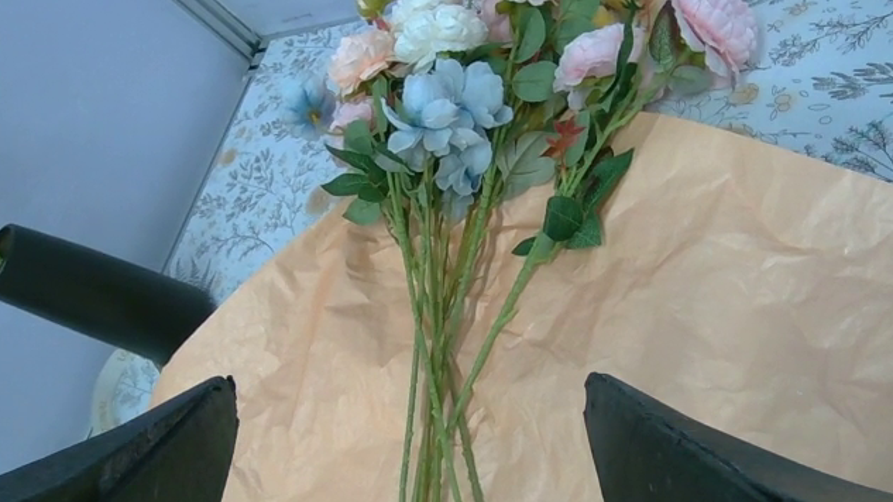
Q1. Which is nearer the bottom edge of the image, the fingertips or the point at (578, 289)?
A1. The fingertips.

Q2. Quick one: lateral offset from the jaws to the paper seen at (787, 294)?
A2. 20.2 centimetres right.

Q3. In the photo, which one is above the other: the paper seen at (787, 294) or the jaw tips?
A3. The paper seen at (787, 294).

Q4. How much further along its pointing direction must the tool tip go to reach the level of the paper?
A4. About 13.5 centimetres.

